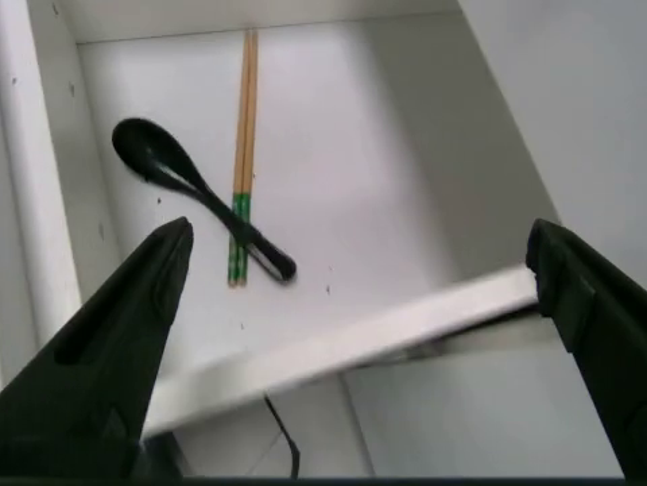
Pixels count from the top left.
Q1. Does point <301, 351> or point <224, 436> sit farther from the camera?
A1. Point <224, 436>

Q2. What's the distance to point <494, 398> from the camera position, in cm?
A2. Approximately 26.6 centimetres

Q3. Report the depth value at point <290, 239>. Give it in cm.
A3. Approximately 34.5 centimetres

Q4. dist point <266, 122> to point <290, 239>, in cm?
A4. Approximately 10.4 centimetres

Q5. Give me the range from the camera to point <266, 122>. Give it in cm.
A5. Approximately 36.9 centimetres

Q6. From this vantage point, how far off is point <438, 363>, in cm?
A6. Approximately 32.1 centimetres

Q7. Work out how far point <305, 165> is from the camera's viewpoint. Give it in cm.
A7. Approximately 36.5 centimetres

